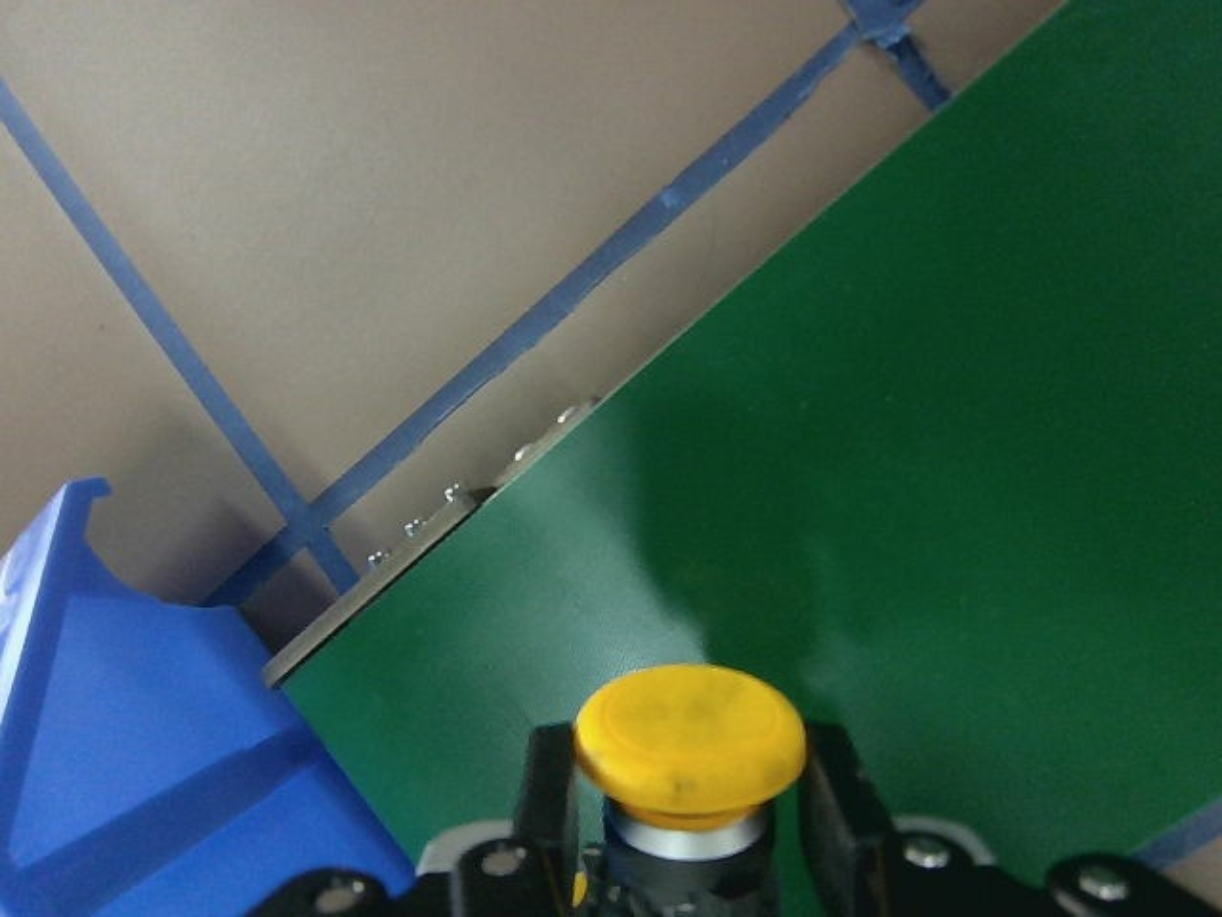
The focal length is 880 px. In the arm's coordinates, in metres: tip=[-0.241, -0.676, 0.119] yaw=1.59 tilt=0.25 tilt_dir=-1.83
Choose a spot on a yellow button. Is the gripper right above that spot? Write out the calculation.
Yellow button: at (690, 746)
Where the gripper would land: (684, 778)
Gap right in the image ≈ 0.004 m
Gap up in the image ≈ 0.014 m
Image right, in the arm's axes = (cos(yaw), sin(yaw)) = (cos(1.59), sin(1.59)) = (-0.019, 1.000)
Image up, in the arm's axes = (-sin(yaw), cos(yaw)) = (-1.000, -0.019)
Move = gap right · image right + gap up · image up = 0.004 · (-0.019, 1.000) + 0.014 · (-1.000, -0.019) = (-0.014, 0.004) m
Target = tip + move = (-0.241, -0.676) + (-0.014, 0.004) = (-0.255, -0.672) m
Length of the move = √((-0.014)² + 0.004²) = 0.015 m
Lined up (within 0.02 m)? 0.015 < 0.02, so yes
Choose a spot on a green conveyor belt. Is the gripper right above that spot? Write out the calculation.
Green conveyor belt: at (909, 488)
Where the gripper would land: (684, 778)
Gap right in the image ≈ 0.043 m
Gap up in the image ≈ 0.050 m
Image right, in the arm's axes = (cos(yaw), sin(yaw)) = (cos(1.59), sin(1.59)) = (-0.019, 1.000)
Image up, in the arm's axes = (-sin(yaw), cos(yaw)) = (-1.000, -0.019)
Move = gap right · image right + gap up · image up = 0.043 · (-0.019, 1.000) + 0.050 · (-1.000, -0.019) = (-0.051, 0.042) m
Target = tip + move = (-0.241, -0.676) + (-0.051, 0.042) = (-0.292, -0.634) m
Length of the move = √((-0.051)² + 0.042²) = 0.066 m
Lined up (within 0.02 m)? 0.066 ≥ 0.02, so no
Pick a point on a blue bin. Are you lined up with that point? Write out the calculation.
Blue bin: at (167, 788)
Where the gripper would land: (684, 778)
Gap right in the image ≈ -0.137 m
Gap up in the image ≈ -0.025 m
Image right, in the arm's axes = (cos(yaw), sin(yaw)) = (cos(1.59), sin(1.59)) = (-0.019, 1.000)
Image up, in the arm's axes = (-sin(yaw), cos(yaw)) = (-1.000, -0.019)
Move = gap right · image right + gap up · image up = -0.137 · (-0.019, 1.000) + (-0.025) · (-1.000, -0.019) = (0.028, -0.137) m
Target = tip + move = (-0.241, -0.676) + (0.028, -0.137) = (-0.213, -0.813) m
Length of the move = √(0.028² + (-0.137)²) = 0.140 m
Lined up (within 0.02 m)? 0.140 ≥ 0.02, so no
